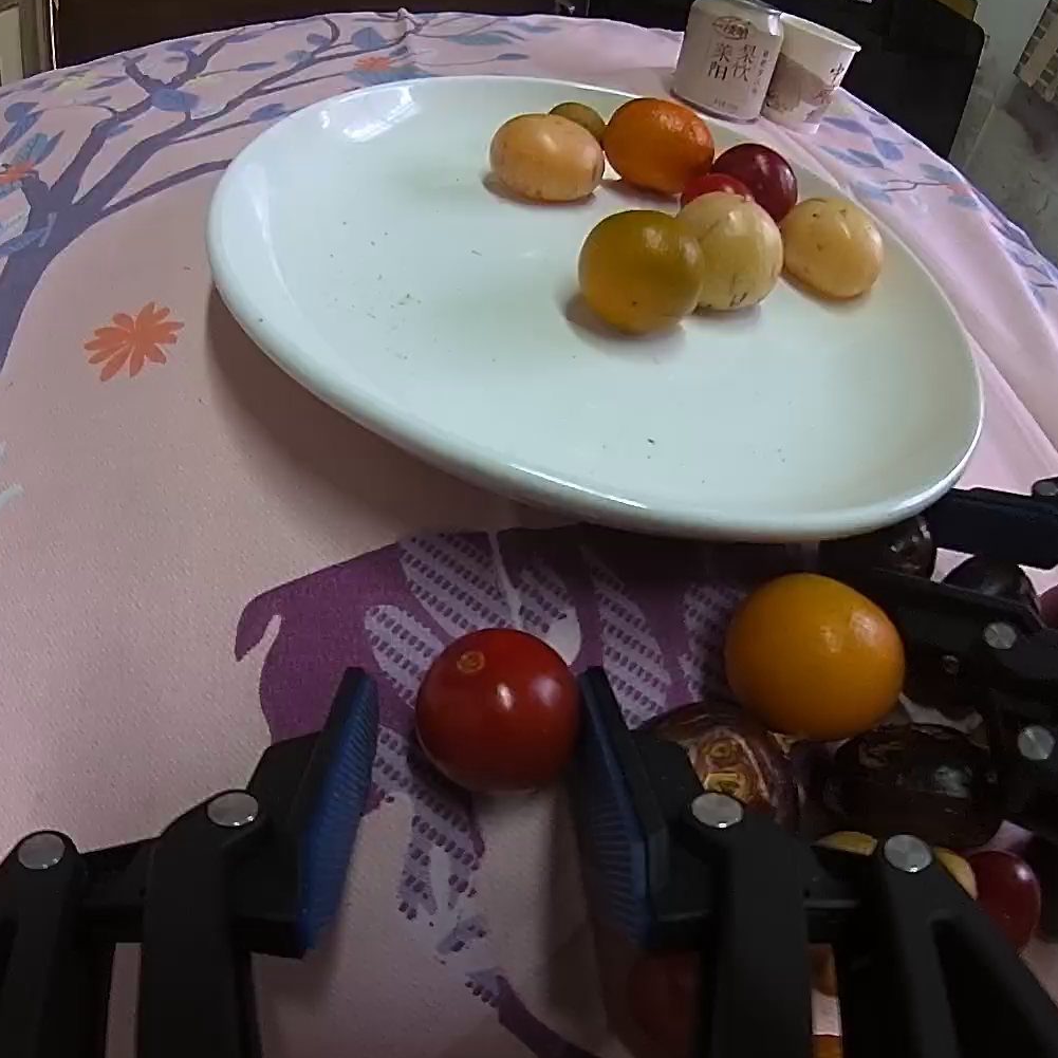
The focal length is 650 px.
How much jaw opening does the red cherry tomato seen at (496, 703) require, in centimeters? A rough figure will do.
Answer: 3cm.
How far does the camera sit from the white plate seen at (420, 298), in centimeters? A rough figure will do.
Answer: 18cm.
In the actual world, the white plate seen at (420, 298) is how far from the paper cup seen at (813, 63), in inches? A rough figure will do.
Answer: 15in.
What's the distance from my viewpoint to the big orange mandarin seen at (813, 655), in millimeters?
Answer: 111mm.
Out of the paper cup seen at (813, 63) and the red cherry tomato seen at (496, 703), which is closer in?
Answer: The red cherry tomato.
